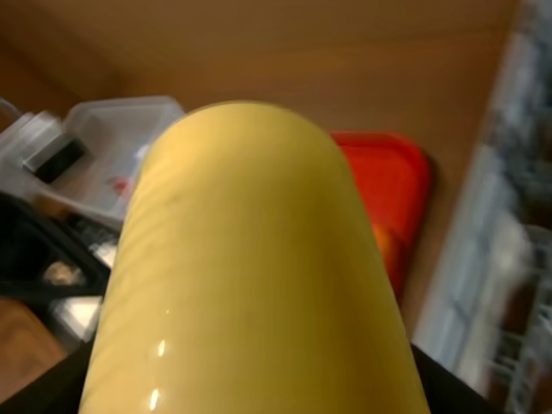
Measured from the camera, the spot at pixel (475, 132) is 38.8 centimeters away.
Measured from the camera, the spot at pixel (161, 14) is 63.8 centimeters away.
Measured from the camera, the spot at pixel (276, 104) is 56.3 centimeters away.
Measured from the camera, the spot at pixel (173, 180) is 8.5 centimeters away.
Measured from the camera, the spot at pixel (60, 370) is 6.7 centimeters away.
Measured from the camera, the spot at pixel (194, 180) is 8.2 centimeters away.
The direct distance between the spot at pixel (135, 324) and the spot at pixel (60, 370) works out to 1.6 centimeters.
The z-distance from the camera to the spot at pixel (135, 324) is 6.8 centimeters.
